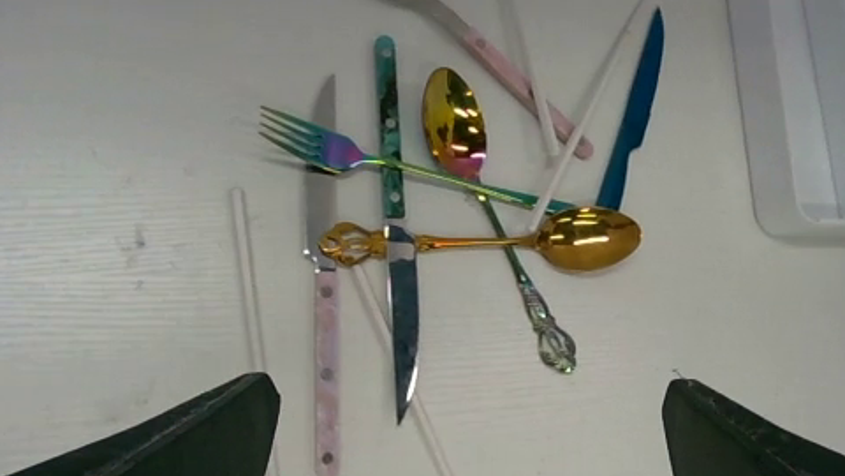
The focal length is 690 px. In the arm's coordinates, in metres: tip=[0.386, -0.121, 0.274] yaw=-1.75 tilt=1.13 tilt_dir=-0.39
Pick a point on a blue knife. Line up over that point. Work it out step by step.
Blue knife: at (636, 97)
Spot straight below the gripper: (300, 427)
Offset right in the picture ≈ 0.219 m
Offset up in the picture ≈ 0.238 m
Picture right, in the arm's axes = (cos(yaw), sin(yaw)) = (cos(-1.75), sin(-1.75)) = (-0.178, -0.984)
Picture up, in the arm's axes = (-sin(yaw), cos(yaw)) = (0.984, -0.178)
Move = offset right · picture right + offset up · picture up = 0.219 · (-0.178, -0.984) + 0.238 · (0.984, -0.178) = (0.195, -0.258) m
Target = tip + move = (0.386, -0.121) + (0.195, -0.258) = (0.581, -0.379) m
Length of the move = √(0.195² + (-0.258)²) = 0.323 m
Lined up before the move (within 0.02 m)? 0.323 ≥ 0.02, so no
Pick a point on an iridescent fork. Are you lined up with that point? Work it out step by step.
Iridescent fork: at (319, 143)
Spot straight below the gripper: (300, 427)
Offset right in the picture ≈ -0.001 m
Offset up in the picture ≈ 0.160 m
Picture right, in the arm's axes = (cos(yaw), sin(yaw)) = (cos(-1.75), sin(-1.75)) = (-0.178, -0.984)
Picture up, in the arm's axes = (-sin(yaw), cos(yaw)) = (0.984, -0.178)
Move = offset right · picture right + offset up · picture up = -0.001 · (-0.178, -0.984) + 0.160 · (0.984, -0.178) = (0.158, -0.027) m
Target = tip + move = (0.386, -0.121) + (0.158, -0.027) = (0.544, -0.148) m
Length of the move = √(0.158² + (-0.027)²) = 0.160 m
Lined up (within 0.02 m)? 0.160 ≥ 0.02, so no
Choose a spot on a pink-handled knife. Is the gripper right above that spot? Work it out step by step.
Pink-handled knife: at (323, 355)
Spot straight below the gripper: (300, 427)
Offset right in the picture ≈ 0.009 m
Offset up in the picture ≈ 0.040 m
Picture right, in the arm's axes = (cos(yaw), sin(yaw)) = (cos(-1.75), sin(-1.75)) = (-0.178, -0.984)
Picture up, in the arm's axes = (-sin(yaw), cos(yaw)) = (0.984, -0.178)
Move = offset right · picture right + offset up · picture up = 0.009 · (-0.178, -0.984) + 0.040 · (0.984, -0.178) = (0.038, -0.016) m
Target = tip + move = (0.386, -0.121) + (0.038, -0.016) = (0.424, -0.137) m
Length of the move = √(0.038² + (-0.016)²) = 0.041 m
Lined up (within 0.02 m)? 0.041 ≥ 0.02, so no
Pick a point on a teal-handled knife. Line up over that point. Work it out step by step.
Teal-handled knife: at (402, 302)
Spot straight below the gripper: (300, 427)
Offset right in the picture ≈ 0.053 m
Offset up in the picture ≈ 0.074 m
Picture right, in the arm's axes = (cos(yaw), sin(yaw)) = (cos(-1.75), sin(-1.75)) = (-0.178, -0.984)
Picture up, in the arm's axes = (-sin(yaw), cos(yaw)) = (0.984, -0.178)
Move = offset right · picture right + offset up · picture up = 0.053 · (-0.178, -0.984) + 0.074 · (0.984, -0.178) = (0.063, -0.065) m
Target = tip + move = (0.386, -0.121) + (0.063, -0.065) = (0.449, -0.186) m
Length of the move = √(0.063² + (-0.065)²) = 0.091 m
Lined up before the move (within 0.02 m)? 0.091 ≥ 0.02, so no
